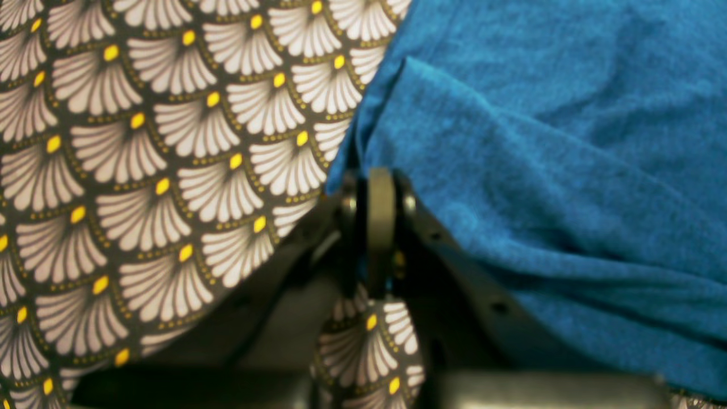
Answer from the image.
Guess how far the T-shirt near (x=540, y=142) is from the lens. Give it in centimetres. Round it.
approx. 15 centimetres

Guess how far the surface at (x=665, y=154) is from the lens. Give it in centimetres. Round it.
approx. 16 centimetres

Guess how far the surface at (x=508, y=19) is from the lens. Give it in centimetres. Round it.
approx. 16 centimetres

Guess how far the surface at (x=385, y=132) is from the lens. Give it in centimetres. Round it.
approx. 13 centimetres

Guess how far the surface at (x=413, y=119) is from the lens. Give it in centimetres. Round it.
approx. 14 centimetres

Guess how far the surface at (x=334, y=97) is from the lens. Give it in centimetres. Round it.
approx. 14 centimetres

